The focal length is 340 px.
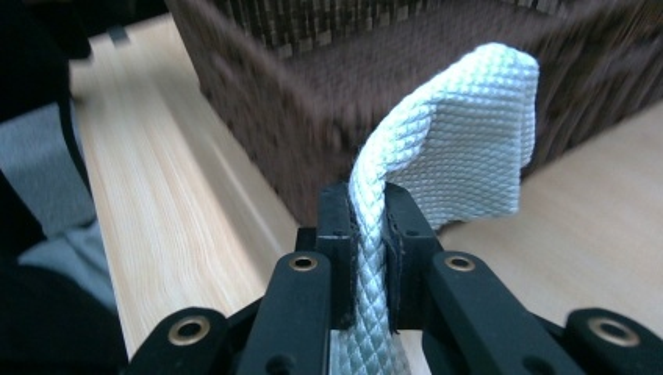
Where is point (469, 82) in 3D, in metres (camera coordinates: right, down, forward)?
(0.039, -0.030, 0.095)

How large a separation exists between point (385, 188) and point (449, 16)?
0.35 metres

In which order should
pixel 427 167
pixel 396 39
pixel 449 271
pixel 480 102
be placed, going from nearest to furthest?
pixel 449 271, pixel 480 102, pixel 427 167, pixel 396 39

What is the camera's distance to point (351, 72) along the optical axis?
12.52 inches

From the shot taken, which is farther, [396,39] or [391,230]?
[396,39]

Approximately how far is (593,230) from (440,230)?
9.0 cm

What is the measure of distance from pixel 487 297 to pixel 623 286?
17.8cm

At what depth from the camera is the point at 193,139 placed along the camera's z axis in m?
0.29

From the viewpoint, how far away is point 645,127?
0.26 metres

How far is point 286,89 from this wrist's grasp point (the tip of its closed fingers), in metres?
0.05

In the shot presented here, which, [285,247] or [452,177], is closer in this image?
[452,177]

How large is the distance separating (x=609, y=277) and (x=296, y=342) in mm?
206

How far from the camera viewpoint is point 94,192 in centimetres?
26.2

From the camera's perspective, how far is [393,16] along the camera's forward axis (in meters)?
0.38

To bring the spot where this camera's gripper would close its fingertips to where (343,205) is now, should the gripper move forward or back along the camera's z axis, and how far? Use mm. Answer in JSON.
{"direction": "back", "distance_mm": 23}

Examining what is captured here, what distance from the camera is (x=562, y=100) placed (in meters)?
0.18

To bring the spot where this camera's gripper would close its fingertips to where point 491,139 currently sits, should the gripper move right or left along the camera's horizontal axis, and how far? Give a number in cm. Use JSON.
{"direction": "right", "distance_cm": 4.6}

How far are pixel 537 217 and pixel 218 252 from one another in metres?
0.20

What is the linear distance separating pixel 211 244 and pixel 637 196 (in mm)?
275

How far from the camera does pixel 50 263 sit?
1.044 feet

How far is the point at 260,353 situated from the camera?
0.05 meters

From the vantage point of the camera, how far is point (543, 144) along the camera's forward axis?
205 millimetres

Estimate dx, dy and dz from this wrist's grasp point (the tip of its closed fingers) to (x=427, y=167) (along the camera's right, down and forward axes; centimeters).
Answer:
(2.6, -1.4, 1.1)

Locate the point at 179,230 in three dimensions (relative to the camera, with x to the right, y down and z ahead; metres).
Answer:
(-0.103, 0.030, 0.231)

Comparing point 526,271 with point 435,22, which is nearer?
point 526,271

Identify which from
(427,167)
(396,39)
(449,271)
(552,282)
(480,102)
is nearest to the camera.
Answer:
(449,271)

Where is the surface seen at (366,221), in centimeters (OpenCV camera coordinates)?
(0.9, 0.9, 8.7)
